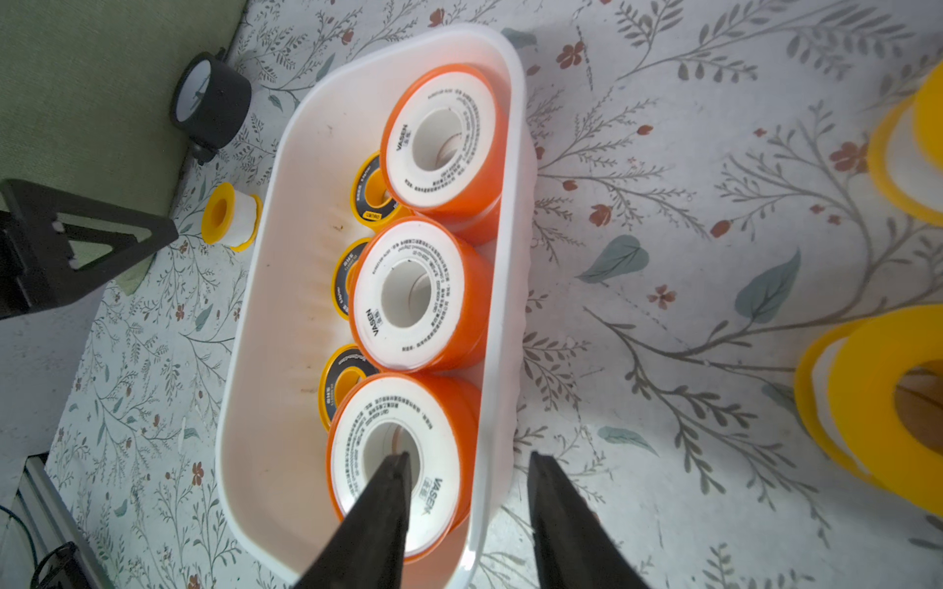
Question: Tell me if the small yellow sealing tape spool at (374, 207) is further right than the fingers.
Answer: nope

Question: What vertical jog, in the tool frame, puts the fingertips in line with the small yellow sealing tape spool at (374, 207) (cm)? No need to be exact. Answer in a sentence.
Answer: Jog 3 cm up.

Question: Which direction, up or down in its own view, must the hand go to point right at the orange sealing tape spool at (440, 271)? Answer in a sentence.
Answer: Camera frame says up.

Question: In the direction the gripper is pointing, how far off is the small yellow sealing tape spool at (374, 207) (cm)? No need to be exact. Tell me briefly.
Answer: 17 cm from the fingertips.

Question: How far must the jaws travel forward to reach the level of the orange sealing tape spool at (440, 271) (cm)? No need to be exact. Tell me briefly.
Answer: 8 cm forward.

